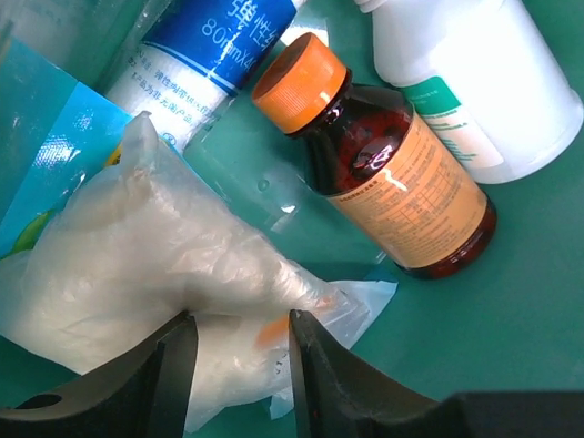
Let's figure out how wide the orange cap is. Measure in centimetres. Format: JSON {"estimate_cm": 2.7}
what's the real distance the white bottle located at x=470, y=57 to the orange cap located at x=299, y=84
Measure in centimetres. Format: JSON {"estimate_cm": 5.3}
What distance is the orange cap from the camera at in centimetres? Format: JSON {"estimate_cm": 13.1}
